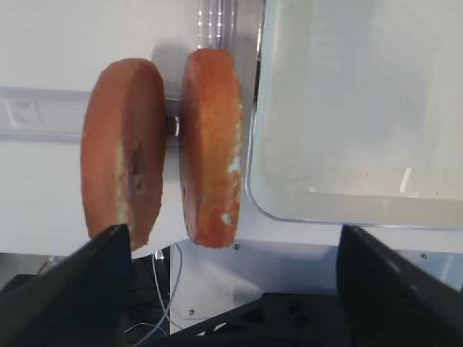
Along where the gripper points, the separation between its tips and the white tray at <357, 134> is 12cm.
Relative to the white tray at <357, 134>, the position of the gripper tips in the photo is lower.
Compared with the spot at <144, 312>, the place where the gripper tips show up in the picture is higher.
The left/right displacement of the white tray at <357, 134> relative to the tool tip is 8cm right.
